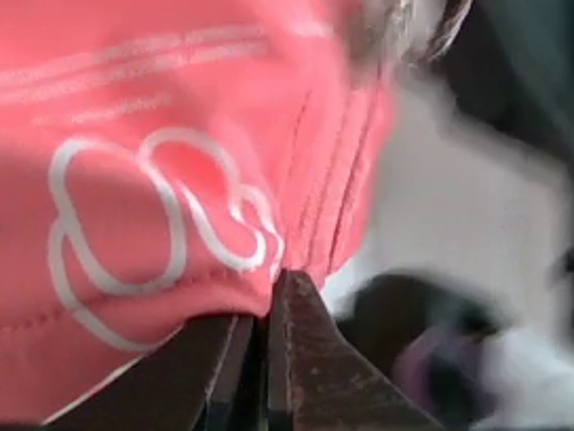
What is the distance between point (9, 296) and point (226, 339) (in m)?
0.037

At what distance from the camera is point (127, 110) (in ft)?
0.431

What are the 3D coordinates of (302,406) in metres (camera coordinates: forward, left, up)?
(0.085, -0.002, -0.019)

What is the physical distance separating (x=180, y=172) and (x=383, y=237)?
25.11 inches

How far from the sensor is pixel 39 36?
5.33 inches

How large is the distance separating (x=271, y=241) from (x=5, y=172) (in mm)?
42

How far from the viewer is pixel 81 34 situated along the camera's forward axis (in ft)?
0.451

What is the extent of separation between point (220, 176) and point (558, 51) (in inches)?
3.46

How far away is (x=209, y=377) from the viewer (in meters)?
0.094

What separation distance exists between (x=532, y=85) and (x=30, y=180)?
117 millimetres

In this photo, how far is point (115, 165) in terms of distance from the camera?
0.398ft

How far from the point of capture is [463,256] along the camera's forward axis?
2.401 ft

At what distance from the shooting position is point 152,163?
4.93 inches

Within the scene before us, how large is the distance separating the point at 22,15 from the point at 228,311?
0.061 m

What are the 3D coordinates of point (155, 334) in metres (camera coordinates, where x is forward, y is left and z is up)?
(0.122, 0.019, -0.017)

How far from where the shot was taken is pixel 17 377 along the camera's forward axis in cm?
12.5

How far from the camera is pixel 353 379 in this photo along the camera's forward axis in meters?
0.092

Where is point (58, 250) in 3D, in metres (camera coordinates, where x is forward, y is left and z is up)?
(0.121, 0.033, -0.005)
